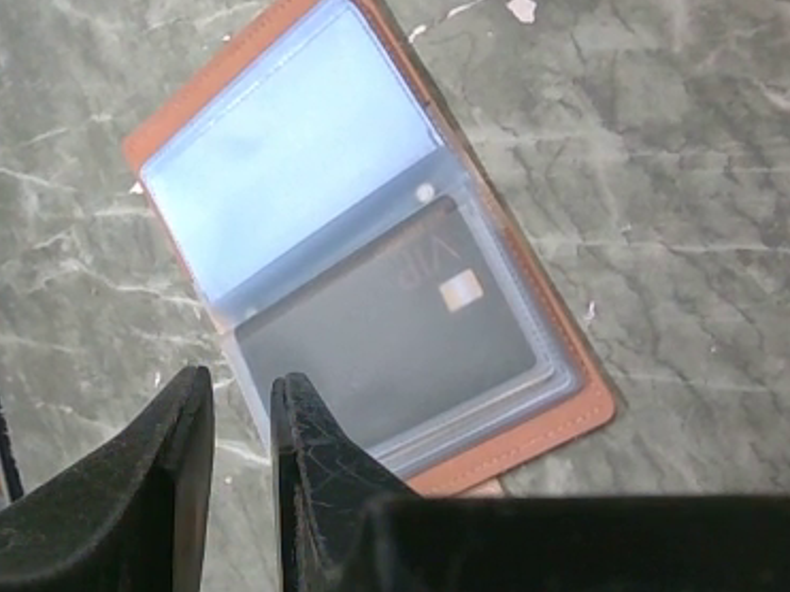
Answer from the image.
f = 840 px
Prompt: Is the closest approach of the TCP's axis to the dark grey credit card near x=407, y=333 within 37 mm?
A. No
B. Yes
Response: A. No

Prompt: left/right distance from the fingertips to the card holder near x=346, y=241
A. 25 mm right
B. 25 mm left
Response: A. 25 mm right

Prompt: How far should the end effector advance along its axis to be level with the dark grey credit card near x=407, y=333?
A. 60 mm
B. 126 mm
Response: A. 60 mm

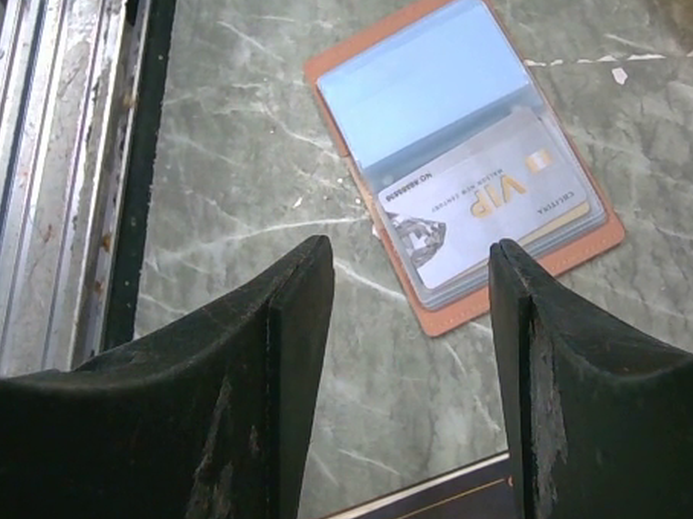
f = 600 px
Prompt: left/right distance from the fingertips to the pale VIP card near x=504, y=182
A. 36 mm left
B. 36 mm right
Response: B. 36 mm right

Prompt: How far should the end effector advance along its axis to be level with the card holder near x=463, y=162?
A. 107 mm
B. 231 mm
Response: A. 107 mm

